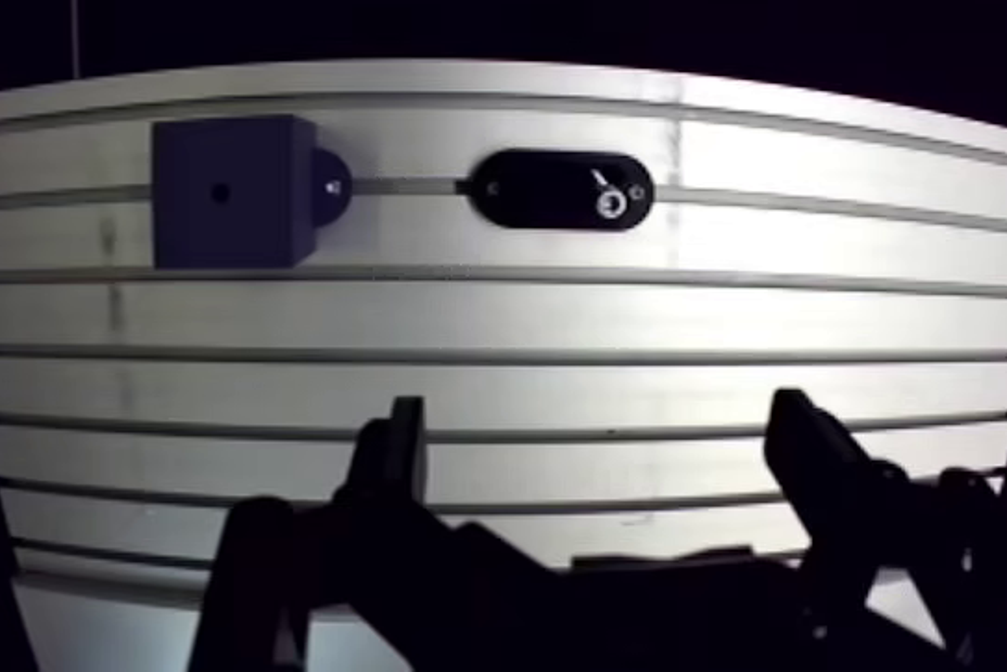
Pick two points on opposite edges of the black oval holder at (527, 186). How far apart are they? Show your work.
Physical span: about 4.5 cm
Edge pixels: (555, 229), (557, 151)
Span in the image = sqrt((557 - 555)^2 + (229 - 151)^2) = 78 px
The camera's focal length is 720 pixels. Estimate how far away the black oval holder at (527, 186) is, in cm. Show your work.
Depth = focal length * physical span / span in the image = 720 * 4.5 / 78 = 41.5 cm
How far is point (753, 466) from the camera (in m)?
0.450
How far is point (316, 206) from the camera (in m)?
0.388
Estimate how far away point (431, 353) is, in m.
0.427
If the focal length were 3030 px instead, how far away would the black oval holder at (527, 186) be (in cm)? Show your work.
Depth = focal length * physical span / span in the image = 3030 * 4.5 / 78 = 174.8 cm
